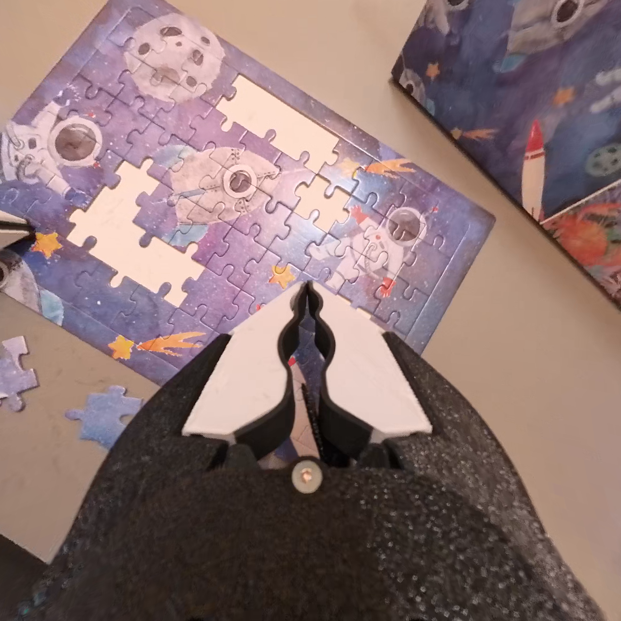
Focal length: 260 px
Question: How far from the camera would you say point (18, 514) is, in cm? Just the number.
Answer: 15

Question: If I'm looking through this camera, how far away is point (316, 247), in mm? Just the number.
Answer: 175

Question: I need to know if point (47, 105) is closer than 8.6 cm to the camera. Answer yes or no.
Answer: no

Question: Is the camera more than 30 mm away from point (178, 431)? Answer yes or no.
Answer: yes

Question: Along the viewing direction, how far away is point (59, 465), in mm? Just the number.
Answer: 153

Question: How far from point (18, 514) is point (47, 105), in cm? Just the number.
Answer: 25

